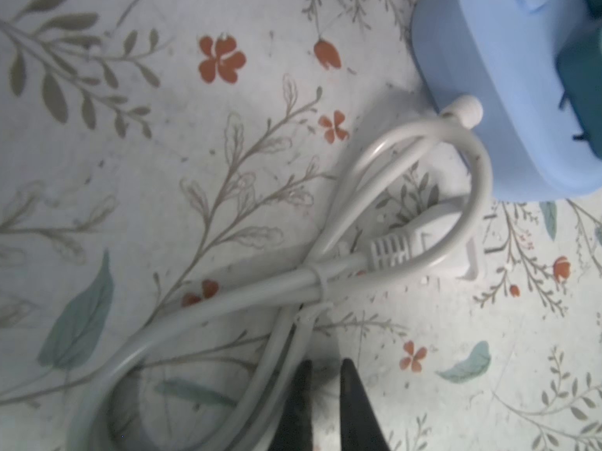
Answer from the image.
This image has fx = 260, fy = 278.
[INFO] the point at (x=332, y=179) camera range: 10.1 cm
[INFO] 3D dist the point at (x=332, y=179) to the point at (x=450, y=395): 10.0 cm
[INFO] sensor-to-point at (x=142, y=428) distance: 9.1 cm
